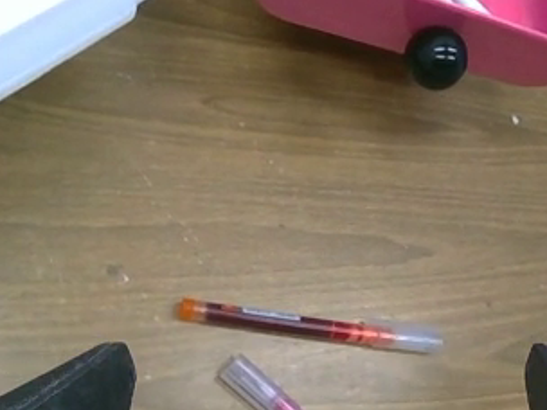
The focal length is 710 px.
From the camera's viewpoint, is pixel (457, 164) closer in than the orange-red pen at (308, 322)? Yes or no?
no
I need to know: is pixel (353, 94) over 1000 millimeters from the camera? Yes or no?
no
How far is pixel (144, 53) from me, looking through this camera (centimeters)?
37.8 centimeters
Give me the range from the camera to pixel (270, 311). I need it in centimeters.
34.6 centimeters
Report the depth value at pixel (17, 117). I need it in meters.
0.343 meters
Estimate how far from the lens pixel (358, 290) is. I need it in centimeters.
37.6 centimeters
